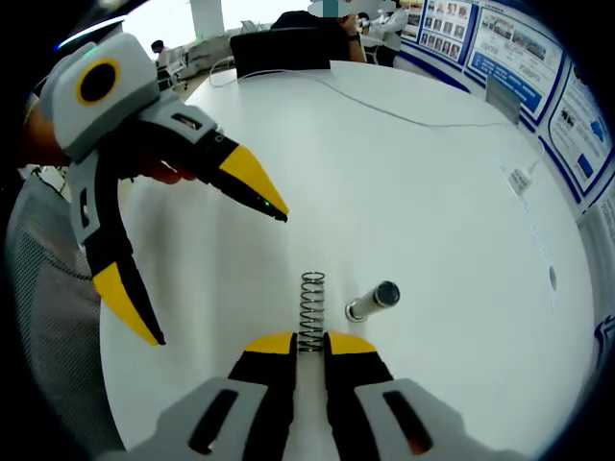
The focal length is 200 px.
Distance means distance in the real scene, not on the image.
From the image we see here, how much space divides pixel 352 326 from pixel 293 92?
34.8cm

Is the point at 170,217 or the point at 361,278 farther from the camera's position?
the point at 170,217

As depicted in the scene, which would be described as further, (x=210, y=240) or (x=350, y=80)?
(x=350, y=80)

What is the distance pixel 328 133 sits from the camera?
8.52 inches

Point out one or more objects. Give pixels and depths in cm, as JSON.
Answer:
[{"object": "spring", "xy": [312, 307], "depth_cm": 12.7}, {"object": "upright pin", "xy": [372, 301], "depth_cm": 8.2}]

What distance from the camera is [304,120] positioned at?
231 mm

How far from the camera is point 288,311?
126 millimetres

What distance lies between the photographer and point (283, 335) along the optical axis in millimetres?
104

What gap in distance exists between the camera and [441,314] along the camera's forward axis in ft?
0.404

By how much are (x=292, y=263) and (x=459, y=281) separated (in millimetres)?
140

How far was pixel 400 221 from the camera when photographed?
0.527ft

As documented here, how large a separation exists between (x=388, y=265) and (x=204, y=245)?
0.144 metres

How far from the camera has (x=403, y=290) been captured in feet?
0.437

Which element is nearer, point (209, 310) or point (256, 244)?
point (209, 310)

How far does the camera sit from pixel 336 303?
0.130 meters

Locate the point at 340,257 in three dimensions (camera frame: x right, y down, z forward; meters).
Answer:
(0.021, 0.015, 0.145)

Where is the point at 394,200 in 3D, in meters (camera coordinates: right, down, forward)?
(0.076, -0.034, 0.171)

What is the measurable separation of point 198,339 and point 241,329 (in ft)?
0.115
